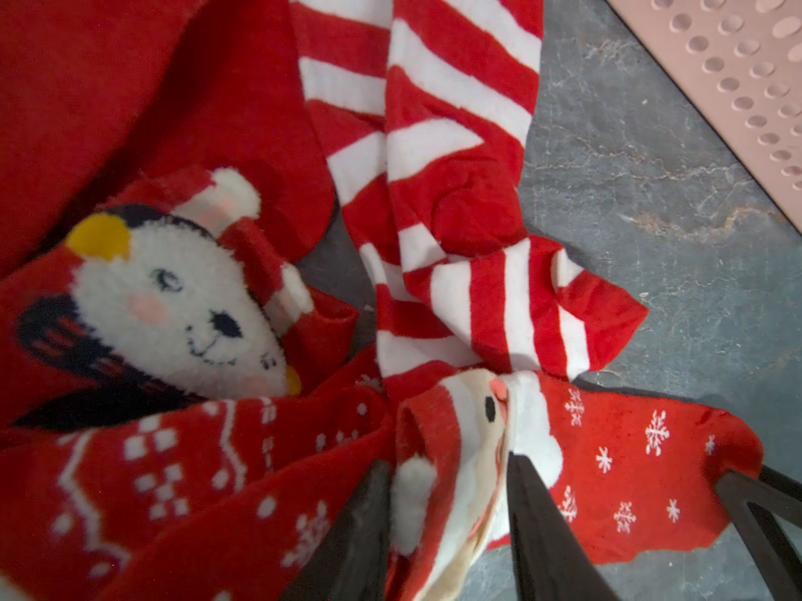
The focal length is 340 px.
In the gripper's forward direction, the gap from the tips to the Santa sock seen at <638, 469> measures 0.064 m.
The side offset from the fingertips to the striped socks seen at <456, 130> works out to 0.004 m to the right.
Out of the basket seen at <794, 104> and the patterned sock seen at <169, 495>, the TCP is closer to the patterned sock.
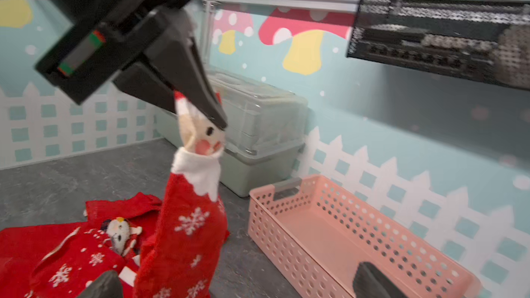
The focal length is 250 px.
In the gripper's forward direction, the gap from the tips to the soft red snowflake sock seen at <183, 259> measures 0.054 m.
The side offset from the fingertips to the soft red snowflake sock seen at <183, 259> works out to 0.033 m to the left.
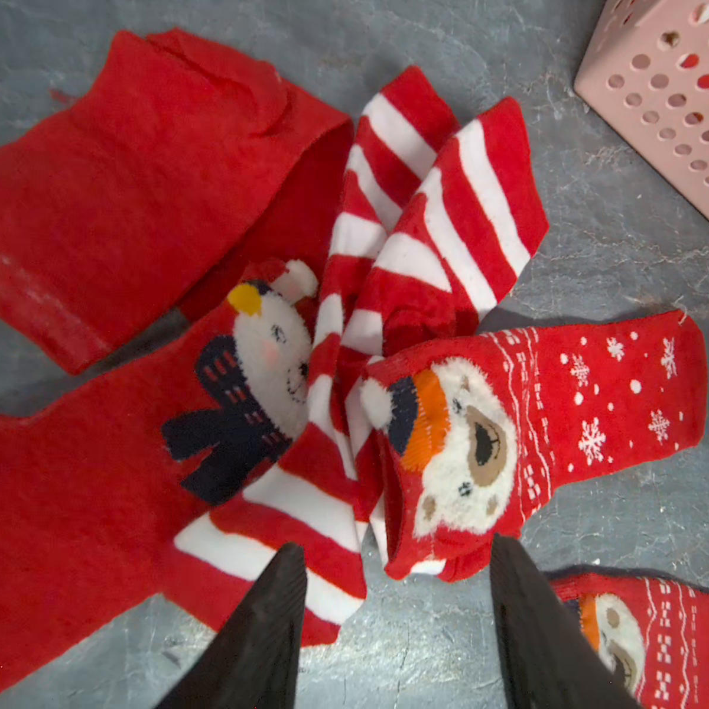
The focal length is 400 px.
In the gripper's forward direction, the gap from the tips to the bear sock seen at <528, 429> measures 0.093 m.
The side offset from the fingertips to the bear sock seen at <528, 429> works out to 0.065 m to the right.
